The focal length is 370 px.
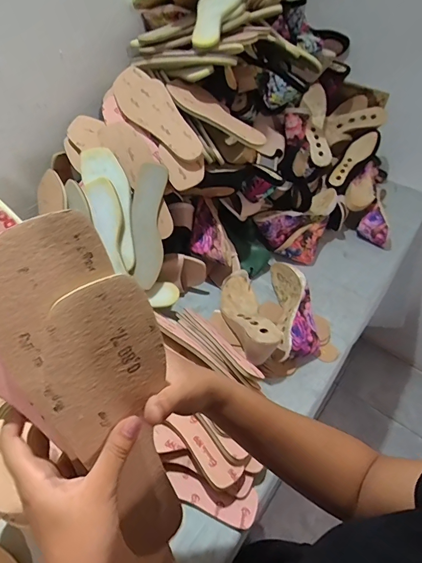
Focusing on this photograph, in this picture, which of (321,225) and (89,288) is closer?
(89,288)

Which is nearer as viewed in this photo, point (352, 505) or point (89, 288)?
point (89, 288)

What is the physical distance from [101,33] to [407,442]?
165.7 cm

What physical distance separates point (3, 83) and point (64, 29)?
0.579 feet

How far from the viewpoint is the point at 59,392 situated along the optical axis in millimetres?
248

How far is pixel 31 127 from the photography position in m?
0.722

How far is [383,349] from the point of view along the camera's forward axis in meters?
1.674

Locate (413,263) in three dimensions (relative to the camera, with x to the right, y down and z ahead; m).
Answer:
(0.764, -0.068, 1.396)

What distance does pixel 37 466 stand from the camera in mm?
253

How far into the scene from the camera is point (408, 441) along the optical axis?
143.9cm

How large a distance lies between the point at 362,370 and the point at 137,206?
1.336 meters

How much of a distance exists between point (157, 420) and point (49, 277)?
0.122 metres

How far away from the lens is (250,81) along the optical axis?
87.3 centimetres

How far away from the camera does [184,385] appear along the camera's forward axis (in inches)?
11.78

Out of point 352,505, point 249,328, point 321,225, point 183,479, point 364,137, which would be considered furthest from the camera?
point 364,137

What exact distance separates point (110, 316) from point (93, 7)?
0.797 meters

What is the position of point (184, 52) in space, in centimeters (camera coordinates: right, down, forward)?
(-5.2, -45.2, 73.2)

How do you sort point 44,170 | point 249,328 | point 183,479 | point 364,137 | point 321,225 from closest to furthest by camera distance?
1. point 183,479
2. point 249,328
3. point 44,170
4. point 321,225
5. point 364,137

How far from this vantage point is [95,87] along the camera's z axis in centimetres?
81.0

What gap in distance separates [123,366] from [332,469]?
0.228 m

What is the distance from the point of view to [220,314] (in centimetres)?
78.5

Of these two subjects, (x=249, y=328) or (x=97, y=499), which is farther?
(x=249, y=328)

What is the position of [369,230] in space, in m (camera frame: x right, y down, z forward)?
(0.433, -0.140, 1.011)
